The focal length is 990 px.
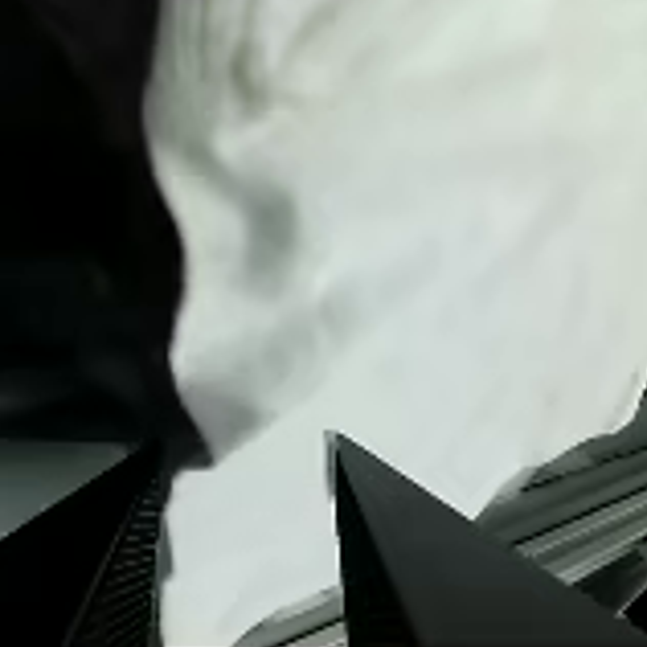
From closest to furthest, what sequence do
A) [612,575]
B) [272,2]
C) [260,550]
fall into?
[272,2] → [260,550] → [612,575]

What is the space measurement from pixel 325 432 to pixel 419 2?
104 millimetres

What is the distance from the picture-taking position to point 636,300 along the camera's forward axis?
0.918 ft

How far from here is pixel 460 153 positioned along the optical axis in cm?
17.2

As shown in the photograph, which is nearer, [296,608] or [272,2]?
[272,2]

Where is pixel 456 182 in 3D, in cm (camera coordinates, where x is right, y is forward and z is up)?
(2.4, 17.8, 2.5)

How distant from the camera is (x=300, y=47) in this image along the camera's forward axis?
0.130 m

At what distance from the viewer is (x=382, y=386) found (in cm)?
21.9

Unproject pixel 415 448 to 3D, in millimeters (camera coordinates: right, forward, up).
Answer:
(24, 256, -32)

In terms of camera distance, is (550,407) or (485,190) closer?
(485,190)

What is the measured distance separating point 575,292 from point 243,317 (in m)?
0.112

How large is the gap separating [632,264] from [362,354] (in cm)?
9.3

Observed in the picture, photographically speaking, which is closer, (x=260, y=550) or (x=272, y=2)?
(x=272, y=2)

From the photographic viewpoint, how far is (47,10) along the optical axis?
4.06 inches

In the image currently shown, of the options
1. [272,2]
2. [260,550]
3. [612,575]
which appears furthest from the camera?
[612,575]

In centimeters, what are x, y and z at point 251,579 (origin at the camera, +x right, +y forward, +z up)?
(-1.8, 24.9, -6.5)

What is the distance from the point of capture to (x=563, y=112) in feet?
0.605

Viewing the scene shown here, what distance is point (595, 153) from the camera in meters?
0.203

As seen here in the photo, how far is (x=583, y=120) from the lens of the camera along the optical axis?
19.1 cm

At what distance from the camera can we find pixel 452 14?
0.145 meters

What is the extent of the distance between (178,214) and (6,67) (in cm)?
3.8

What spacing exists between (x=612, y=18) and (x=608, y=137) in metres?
0.034

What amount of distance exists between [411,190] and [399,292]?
28 millimetres
